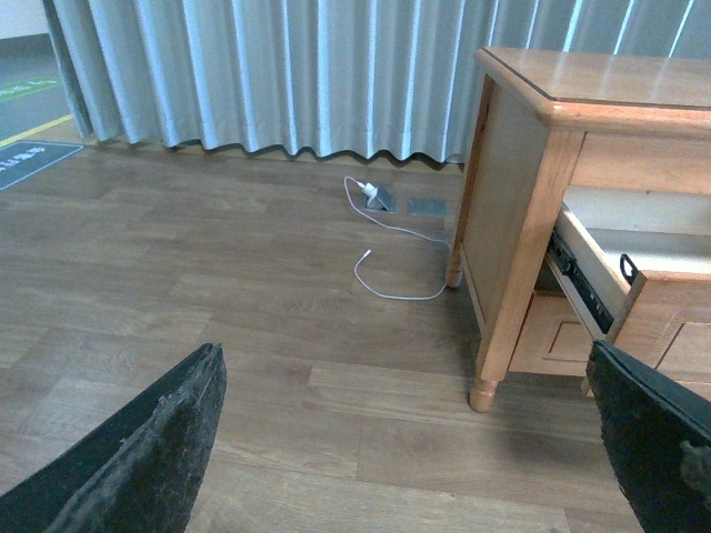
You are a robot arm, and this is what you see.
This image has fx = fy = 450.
Q1. Distance of the surface at (633, 114) from the lens? Round it. Tell me briefly.
A1. Its depth is about 43 centimeters.

Q2. Distance of the surface at (101, 90) from the lens? Round it. Tell me briefly.
A2. Its depth is about 160 centimeters.

Q3. Distance of the surface at (568, 33) from the lens? Round it. Tell me briefly.
A3. Its depth is about 127 centimeters.

Q4. Distance of the surface at (448, 307) from the lens? Round it. Tell me briefly.
A4. Its depth is about 99 centimeters.

Q5. Distance of the surface at (473, 253) from the lens? Round it. Tell me briefly.
A5. Its depth is about 83 centimeters.

Q6. Distance of the surface at (242, 212) from the lens? Round it. Tell me briefly.
A6. Its depth is about 133 centimeters.

Q7. Give me the range from the camera to the surface at (110, 232). Round it. Tell me briefly.
A7. It's about 121 centimeters away.

